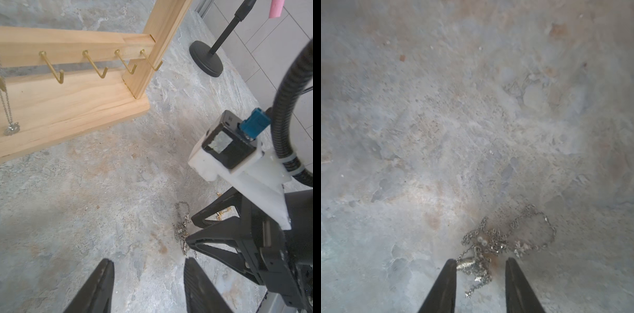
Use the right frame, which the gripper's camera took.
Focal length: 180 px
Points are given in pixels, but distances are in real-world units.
**Question:** How far is the spot at pixel (583, 124) located from the spot at pixel (364, 157)? Tell me briefly.
**Answer:** Roughly 141 mm.

**Question:** Estimate the camera's range to the spot at pixel (583, 124). Tell me briefly.
**Answer:** Depth: 99 mm.

**Question:** Determine the distance from the spot at pixel (458, 59) to the spot at pixel (390, 73). Answer in a sentence.
**Answer:** That's roughly 45 mm.

**Question:** how far the spot at pixel (369, 207) from the spot at pixel (608, 197)
Tell me briefly.
**Answer:** Around 155 mm.

**Question:** Depth to the spot at pixel (424, 58), please. Tell me briefly.
**Answer:** Somewhere near 110 mm.

**Question:** Quick one: depth of the spot at pixel (458, 59)? Tell me briefly.
**Answer:** Depth: 107 mm.

**Question:** i need the depth for the spot at pixel (369, 207)
Tell me briefly.
**Answer:** About 124 mm from the camera.

